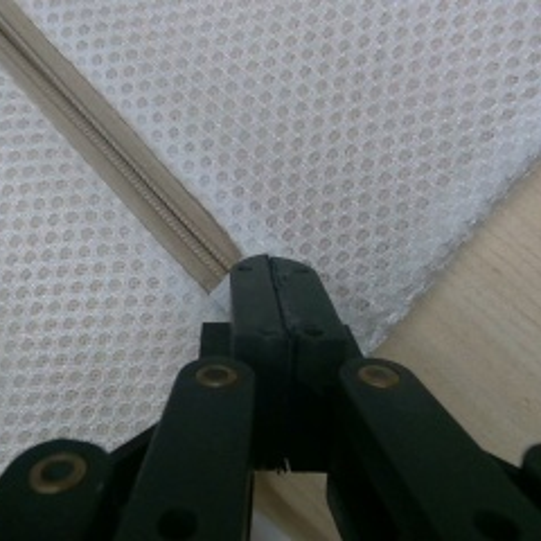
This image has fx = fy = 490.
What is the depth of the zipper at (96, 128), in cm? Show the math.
Actual size ≈ 1.3 cm
Edge pixels: (76, 147), (116, 111)
Size in pixels = sqrt((116 - 76)^2 + (147 - 111)^2) = 54 px
Distance from the camera = focal length * actual size / size in pixels = 490 * 1.3 / 54 = 11.8 cm
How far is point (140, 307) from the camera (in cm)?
11.5
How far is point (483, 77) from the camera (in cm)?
10.9
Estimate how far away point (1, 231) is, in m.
0.121
